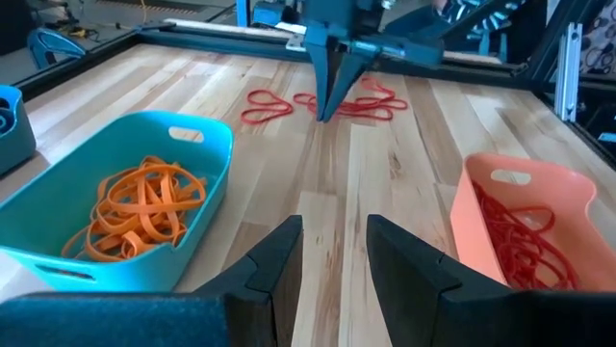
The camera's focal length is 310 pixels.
### Would the orange basket @ 521,231 be right of centre in a horizontally flipped copy of this image?
A: yes
B: no
B

### To set a cup down right next to the teal-green basket @ 87,166, which side of the image should it go on, left or right?
A: right
B: left
B

